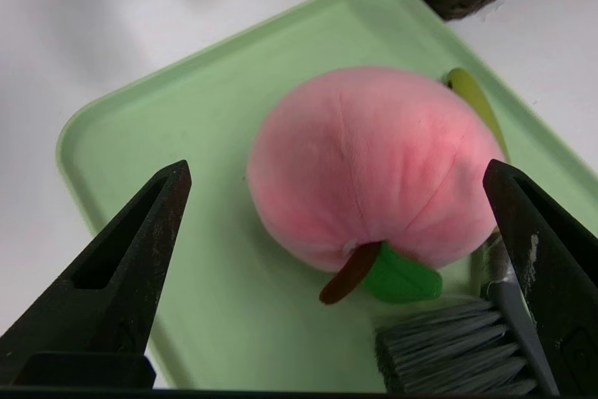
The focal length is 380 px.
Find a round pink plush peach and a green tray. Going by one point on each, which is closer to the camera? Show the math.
Round pink plush peach: at (374, 151), depth ≈ 15.2 cm
Green tray: at (248, 334), depth ≈ 20.1 cm
Compare the depths: 15.2 < 20.1
Closer to the camera: round pink plush peach
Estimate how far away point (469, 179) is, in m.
0.16
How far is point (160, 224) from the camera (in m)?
0.10
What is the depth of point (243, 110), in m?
0.25
